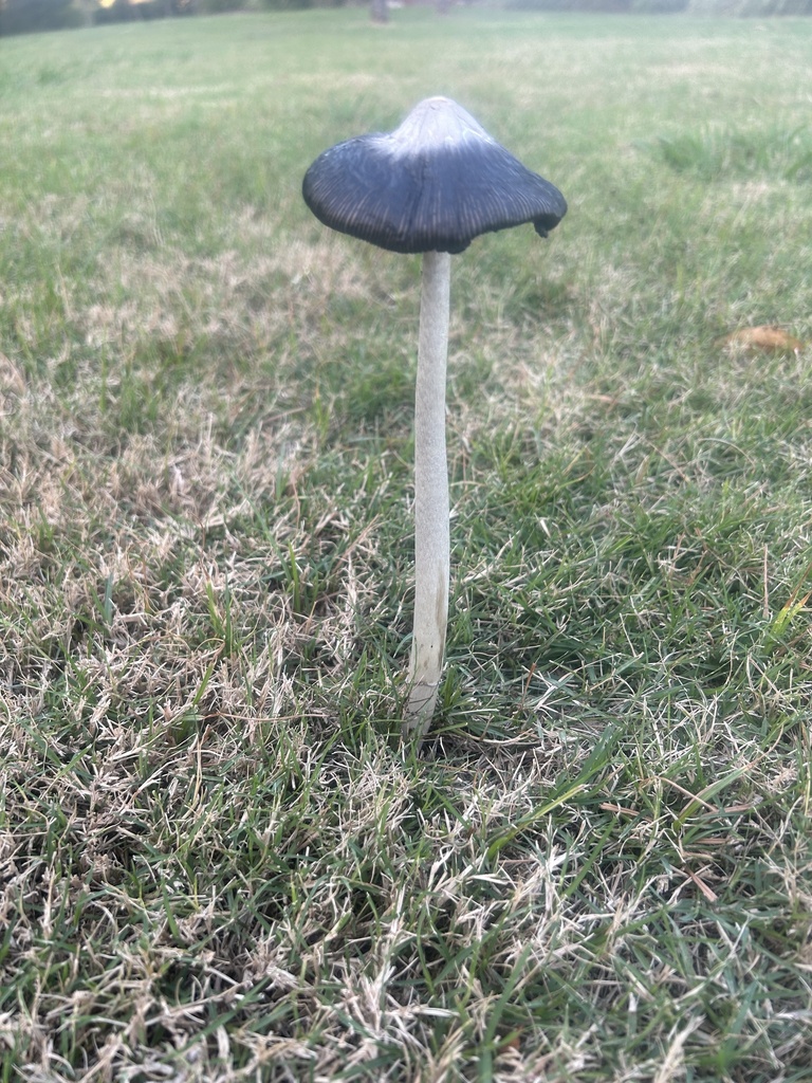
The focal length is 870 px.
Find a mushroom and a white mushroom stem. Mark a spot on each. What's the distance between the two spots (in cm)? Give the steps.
Mushroom: pixel (437, 223), depth ≈ 25.5 cm
White mushroom stem: pixel (430, 496), depth ≈ 31.6 cm
Difference across the image ≈ 7.7 cm
Depth difference = 31.6 - 25.5 = 6.1 cm
Distance = √(difference across the image² + depth difference²) = √(7.7² + 6.1²) = 9.8 cm
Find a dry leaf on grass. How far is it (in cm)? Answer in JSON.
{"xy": [763, 341], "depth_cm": 57.5}
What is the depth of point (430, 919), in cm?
27.7
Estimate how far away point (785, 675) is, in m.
0.36
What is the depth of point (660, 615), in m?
0.39
